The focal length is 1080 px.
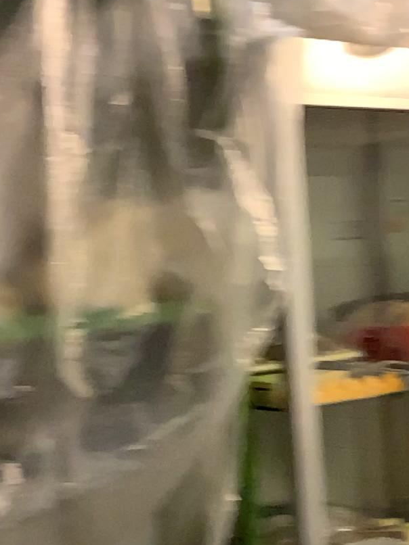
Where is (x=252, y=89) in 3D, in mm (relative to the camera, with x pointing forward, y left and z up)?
(1995, -88, 334)

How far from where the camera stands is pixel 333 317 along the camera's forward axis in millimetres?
2867

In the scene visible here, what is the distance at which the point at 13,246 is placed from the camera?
5.93 feet

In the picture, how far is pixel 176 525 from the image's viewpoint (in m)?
1.94

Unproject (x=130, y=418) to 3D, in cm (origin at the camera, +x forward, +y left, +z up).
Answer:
(185, 13, -25)

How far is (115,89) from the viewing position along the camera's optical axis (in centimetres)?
198

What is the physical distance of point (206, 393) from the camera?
1912 mm

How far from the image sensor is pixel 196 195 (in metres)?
2.06

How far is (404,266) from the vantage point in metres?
3.41

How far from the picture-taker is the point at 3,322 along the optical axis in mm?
1770

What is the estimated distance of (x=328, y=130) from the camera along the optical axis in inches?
117
